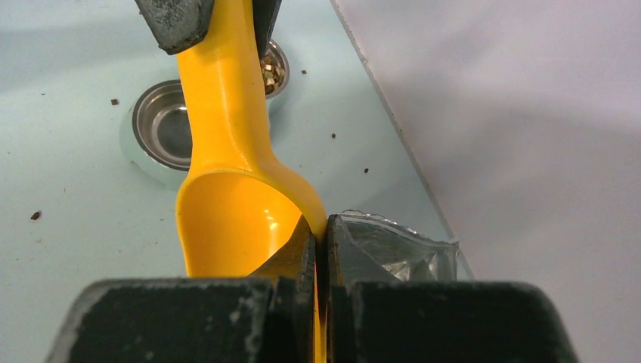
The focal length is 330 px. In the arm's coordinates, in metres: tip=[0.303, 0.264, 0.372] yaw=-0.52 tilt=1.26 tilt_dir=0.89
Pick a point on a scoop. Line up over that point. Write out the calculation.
Scoop: at (243, 200)
Where the gripper would land: (208, 270)
Error right in the picture ≈ -0.037 m (measured parallel to the ground, though from here the point appears right of the landing spot)
Error up in the picture ≈ 0.004 m
Picture right, in the arm's axes = (cos(yaw), sin(yaw)) = (cos(-0.52), sin(-0.52)) = (0.868, -0.497)
Picture up, in the arm's axes = (-sin(yaw), cos(yaw)) = (0.497, 0.868)
Move = error right · picture right + error up · picture up = -0.037 · (0.868, -0.497) + 0.004 · (0.497, 0.868) = (-0.030, 0.022) m
New position = tip + move = (0.303, 0.264) + (-0.030, 0.022) = (0.273, 0.286) m
Distance to move = √((-0.030)² + 0.022²) = 0.037 m
Lined up already (within 0.02 m)? 0.037 ≥ 0.02, so no
